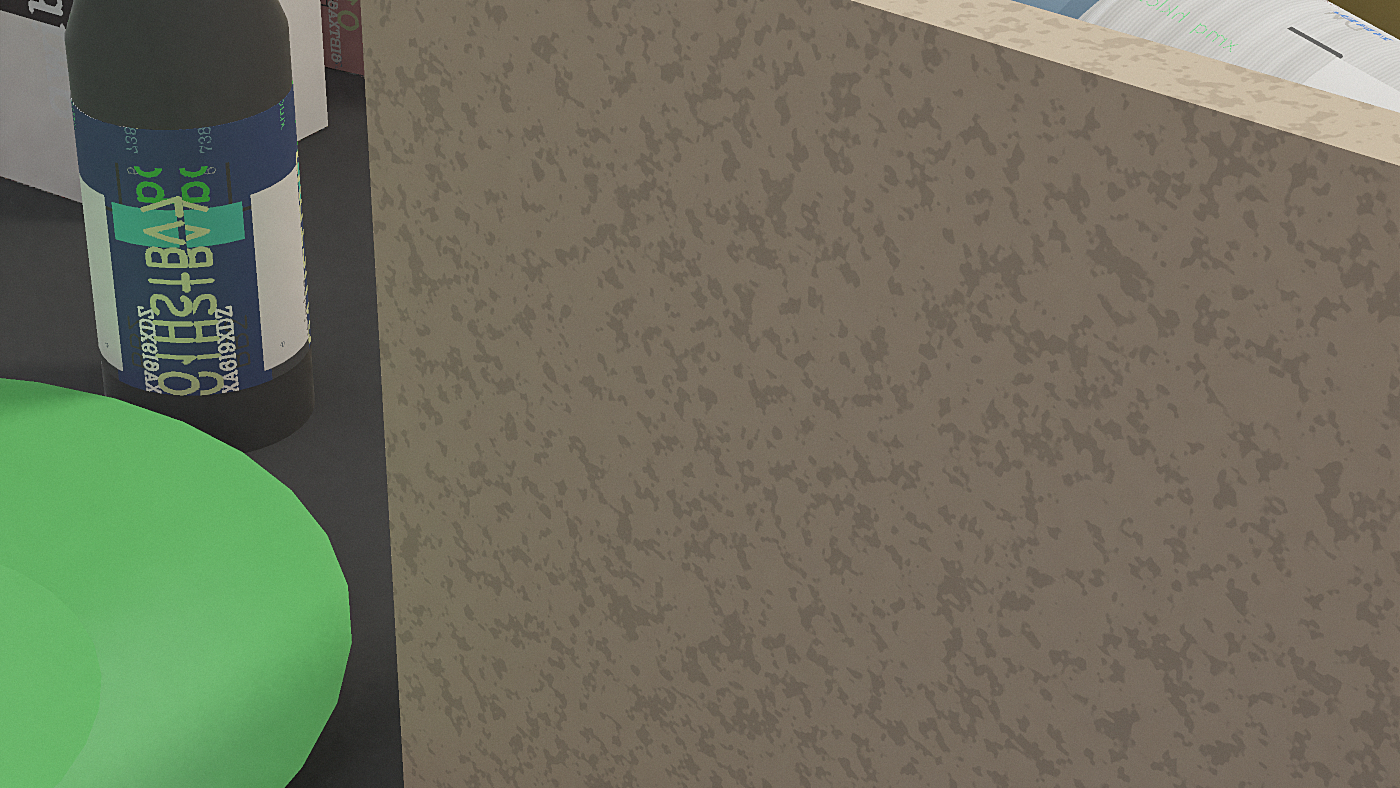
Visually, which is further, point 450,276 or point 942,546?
point 450,276

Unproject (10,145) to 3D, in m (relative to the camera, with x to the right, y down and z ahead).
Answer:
(-0.172, -0.062, 0.666)

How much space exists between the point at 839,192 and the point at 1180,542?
58 millimetres

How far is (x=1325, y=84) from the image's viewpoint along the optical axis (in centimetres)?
36.5

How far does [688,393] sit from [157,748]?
0.144 m

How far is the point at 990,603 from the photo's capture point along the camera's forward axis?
330 mm

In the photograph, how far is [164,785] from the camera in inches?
17.16

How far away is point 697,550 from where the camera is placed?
1.190 feet

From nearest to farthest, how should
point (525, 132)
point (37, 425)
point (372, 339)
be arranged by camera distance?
1. point (525, 132)
2. point (37, 425)
3. point (372, 339)

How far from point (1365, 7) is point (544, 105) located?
150mm

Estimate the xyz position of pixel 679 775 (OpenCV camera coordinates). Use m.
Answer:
(-0.003, 0.055, 0.383)

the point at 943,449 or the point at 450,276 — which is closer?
the point at 943,449

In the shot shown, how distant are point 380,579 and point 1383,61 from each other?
22.6 centimetres

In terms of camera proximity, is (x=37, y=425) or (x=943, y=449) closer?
(x=943, y=449)

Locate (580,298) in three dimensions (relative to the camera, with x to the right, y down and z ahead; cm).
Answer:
(-1.6, -1.3, 36.0)

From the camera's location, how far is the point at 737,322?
0.341 meters

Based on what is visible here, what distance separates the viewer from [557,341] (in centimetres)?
36.6

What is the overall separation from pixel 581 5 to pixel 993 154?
0.064 meters

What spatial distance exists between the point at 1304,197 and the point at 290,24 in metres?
0.440

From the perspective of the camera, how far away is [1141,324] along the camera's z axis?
0.978 ft

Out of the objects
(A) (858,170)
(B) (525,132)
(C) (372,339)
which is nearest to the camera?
(A) (858,170)

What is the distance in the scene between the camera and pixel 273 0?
52.6 centimetres

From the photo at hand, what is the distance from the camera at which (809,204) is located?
1.067 ft
